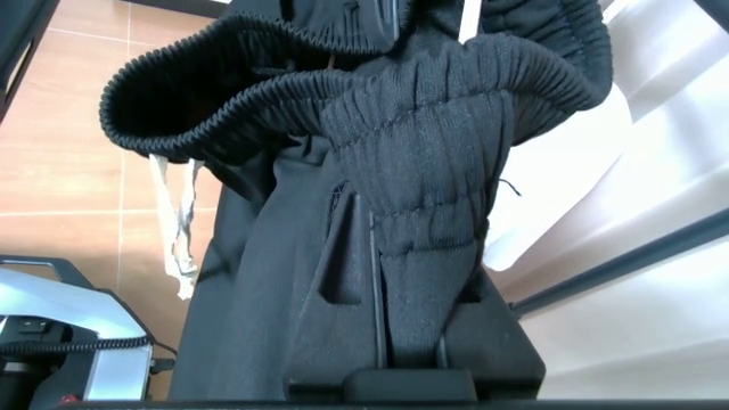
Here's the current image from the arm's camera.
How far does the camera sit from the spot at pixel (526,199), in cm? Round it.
62
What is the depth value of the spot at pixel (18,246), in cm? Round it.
94
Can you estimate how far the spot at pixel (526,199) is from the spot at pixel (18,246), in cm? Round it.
122
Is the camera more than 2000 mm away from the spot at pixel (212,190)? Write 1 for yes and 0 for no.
0
